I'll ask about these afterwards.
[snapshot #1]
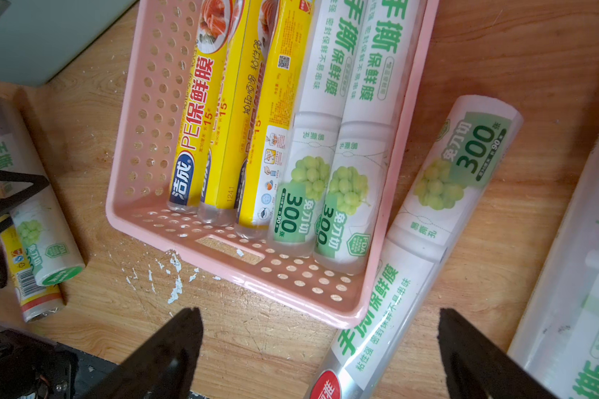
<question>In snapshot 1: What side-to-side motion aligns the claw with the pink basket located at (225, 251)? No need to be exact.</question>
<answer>9 cm to the left</answer>
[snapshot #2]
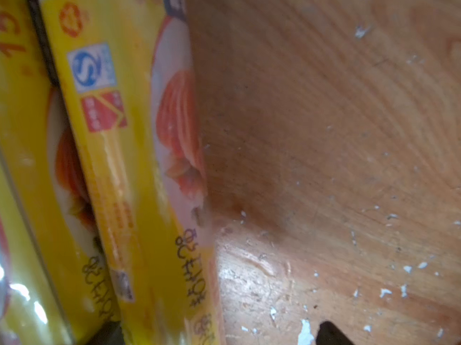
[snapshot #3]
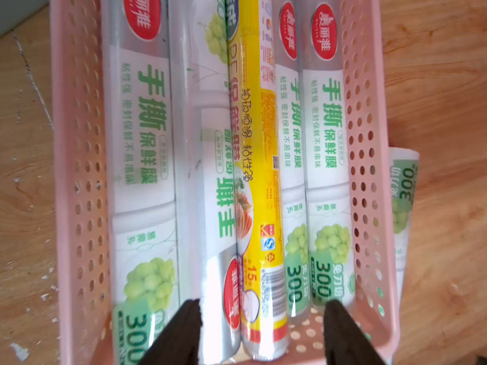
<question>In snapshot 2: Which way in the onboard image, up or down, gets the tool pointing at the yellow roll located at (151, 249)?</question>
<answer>up</answer>
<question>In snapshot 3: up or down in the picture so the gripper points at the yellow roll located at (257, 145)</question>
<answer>up</answer>
